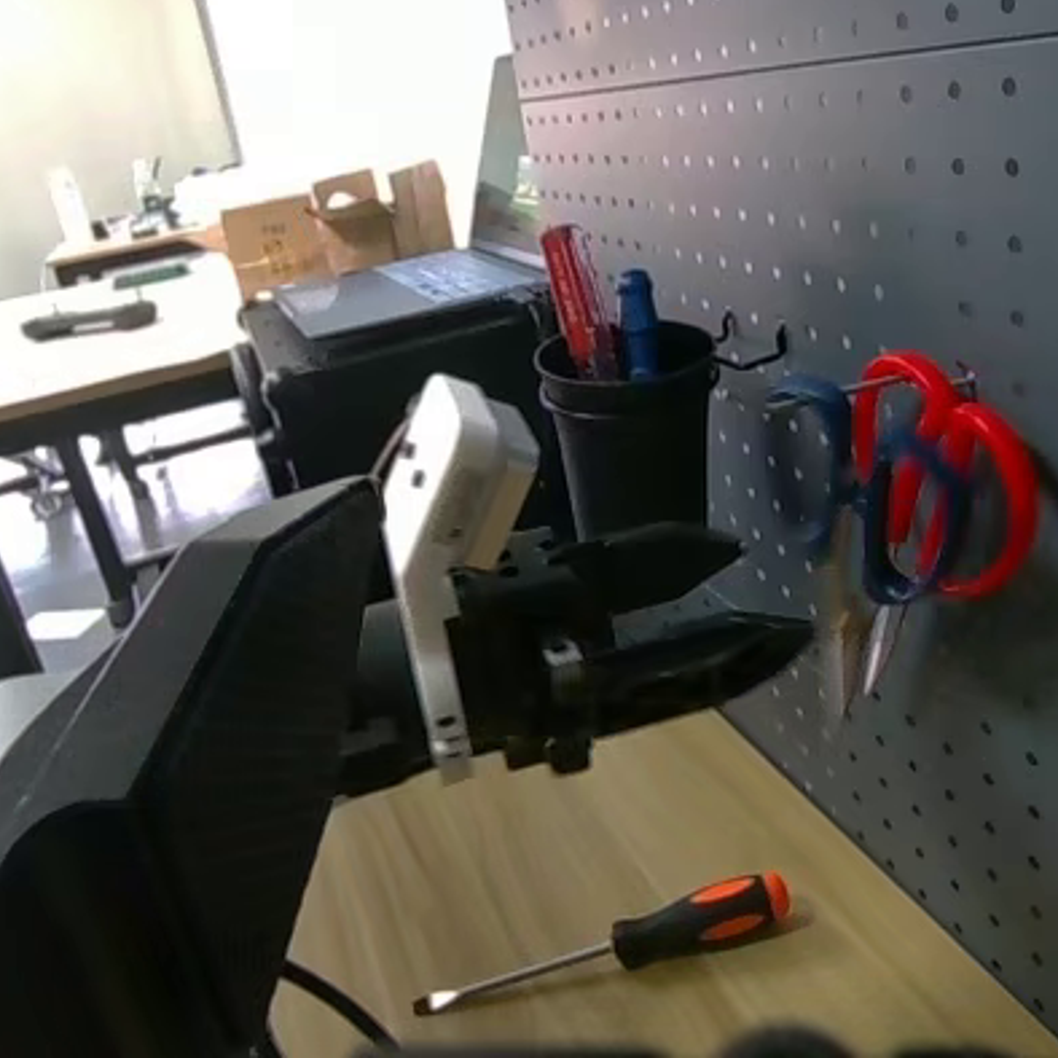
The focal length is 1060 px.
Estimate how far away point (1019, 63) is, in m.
0.31
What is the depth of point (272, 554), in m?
0.08
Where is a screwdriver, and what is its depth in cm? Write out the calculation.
Location: (723, 911)
Opposite edges: (423, 1014), (787, 892)
Apparent size = sqrt((787 - 423)**2 + (1014 - 892)**2) = 384 px
Real size ~ 18.0 cm
Distance = focal length * real size / apparent size = 1060 * 18.0 / 384 = 49.7 cm
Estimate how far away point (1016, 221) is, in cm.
32.5
